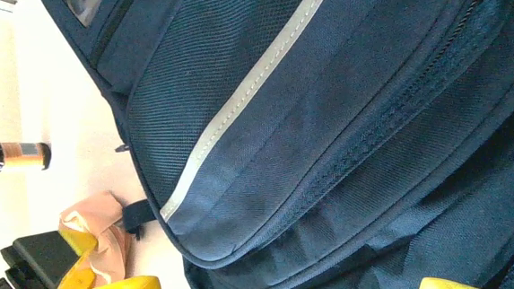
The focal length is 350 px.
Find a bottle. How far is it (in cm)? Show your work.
Position in the image: (16, 155)
Edge pixels: (25, 143), (25, 170)
Apparent size = 170 - 143 = 27 px
True size ≈ 4.1 cm
Depth = focal length · true size / apparent size = 350 · 4.1 / 27 = 53.1 cm
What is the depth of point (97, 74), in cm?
29.6
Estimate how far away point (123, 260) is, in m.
0.401
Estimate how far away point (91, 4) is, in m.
0.283
